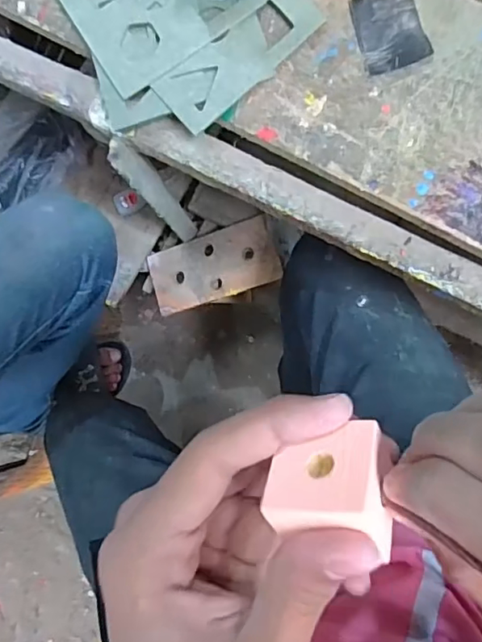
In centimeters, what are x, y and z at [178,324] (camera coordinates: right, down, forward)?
(-12.2, 0.8, 105.4)

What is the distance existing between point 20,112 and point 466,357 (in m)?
0.860

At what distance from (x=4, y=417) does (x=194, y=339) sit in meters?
0.413

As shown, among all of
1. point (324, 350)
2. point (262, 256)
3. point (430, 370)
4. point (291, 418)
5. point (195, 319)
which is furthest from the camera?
point (195, 319)

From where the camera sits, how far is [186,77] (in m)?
0.434

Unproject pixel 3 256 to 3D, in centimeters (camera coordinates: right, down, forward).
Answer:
(-20.5, -5.5, 46.7)

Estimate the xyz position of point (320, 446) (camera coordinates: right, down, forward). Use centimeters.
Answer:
(2.4, 3.7, 15.5)

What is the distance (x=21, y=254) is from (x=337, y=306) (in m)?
0.295

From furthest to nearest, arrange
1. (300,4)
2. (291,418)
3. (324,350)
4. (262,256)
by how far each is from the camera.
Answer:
(262,256), (324,350), (300,4), (291,418)

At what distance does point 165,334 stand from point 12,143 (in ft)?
1.388

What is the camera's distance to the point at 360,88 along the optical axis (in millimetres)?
423

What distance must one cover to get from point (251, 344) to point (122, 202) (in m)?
0.399

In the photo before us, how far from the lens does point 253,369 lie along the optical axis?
1.040 metres

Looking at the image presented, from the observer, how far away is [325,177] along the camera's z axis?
1.389 feet

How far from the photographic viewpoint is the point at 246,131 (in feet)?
1.427

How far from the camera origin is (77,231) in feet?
1.585

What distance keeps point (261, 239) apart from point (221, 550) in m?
0.568

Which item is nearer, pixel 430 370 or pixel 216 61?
pixel 216 61

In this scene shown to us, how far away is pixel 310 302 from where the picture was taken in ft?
1.795

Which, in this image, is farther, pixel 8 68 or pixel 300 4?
pixel 8 68

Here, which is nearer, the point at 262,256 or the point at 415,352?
the point at 415,352

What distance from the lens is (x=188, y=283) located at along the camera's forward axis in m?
0.760

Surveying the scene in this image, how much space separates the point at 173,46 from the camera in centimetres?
43.8
